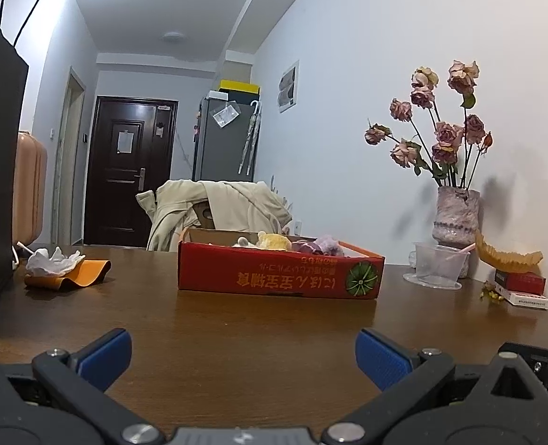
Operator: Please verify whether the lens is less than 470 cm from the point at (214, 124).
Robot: Yes
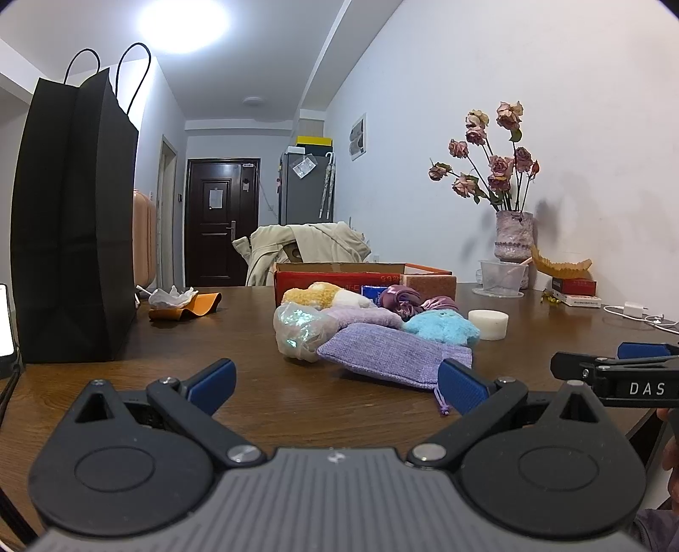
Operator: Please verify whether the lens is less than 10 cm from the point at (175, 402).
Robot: Yes
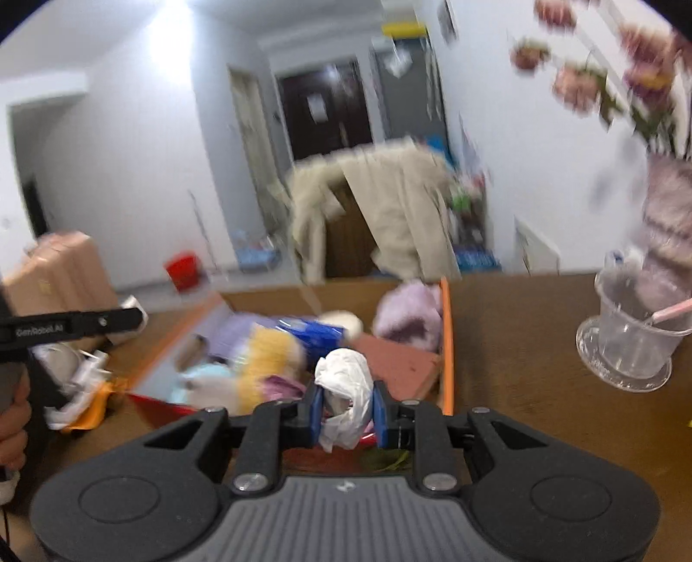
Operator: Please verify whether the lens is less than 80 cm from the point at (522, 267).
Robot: No
